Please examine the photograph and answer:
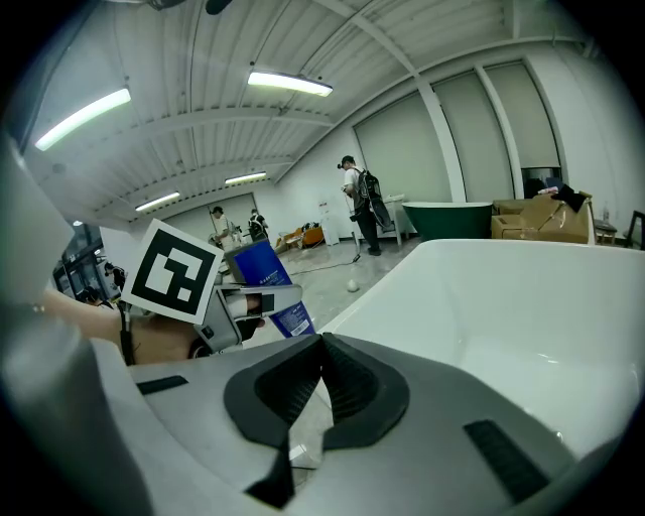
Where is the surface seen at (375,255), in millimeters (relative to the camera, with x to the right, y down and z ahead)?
(797, -50, 2269)

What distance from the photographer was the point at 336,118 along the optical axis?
8.166ft

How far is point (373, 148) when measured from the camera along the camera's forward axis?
100.91 inches

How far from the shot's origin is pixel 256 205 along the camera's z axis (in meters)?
4.57

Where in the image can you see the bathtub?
[505,302]

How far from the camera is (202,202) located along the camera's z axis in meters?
3.77

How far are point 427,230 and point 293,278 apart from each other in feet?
6.80

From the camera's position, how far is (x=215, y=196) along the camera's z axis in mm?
3935

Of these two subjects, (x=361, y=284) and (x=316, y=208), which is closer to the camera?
(x=361, y=284)

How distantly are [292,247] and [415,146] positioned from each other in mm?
4053

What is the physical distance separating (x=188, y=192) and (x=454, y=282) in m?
5.75

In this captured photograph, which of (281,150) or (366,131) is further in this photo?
(281,150)

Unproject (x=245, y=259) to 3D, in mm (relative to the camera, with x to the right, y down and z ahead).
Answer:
(-100, 1, 182)

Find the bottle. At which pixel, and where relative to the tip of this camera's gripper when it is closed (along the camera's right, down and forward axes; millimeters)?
(259, 262), offset (-76, -48, 82)

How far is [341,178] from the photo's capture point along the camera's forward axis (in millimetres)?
3323

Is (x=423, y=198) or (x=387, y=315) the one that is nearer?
(x=387, y=315)

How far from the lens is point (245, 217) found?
443.2cm

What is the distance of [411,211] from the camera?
1.89 meters

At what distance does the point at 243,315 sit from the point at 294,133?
4.03m
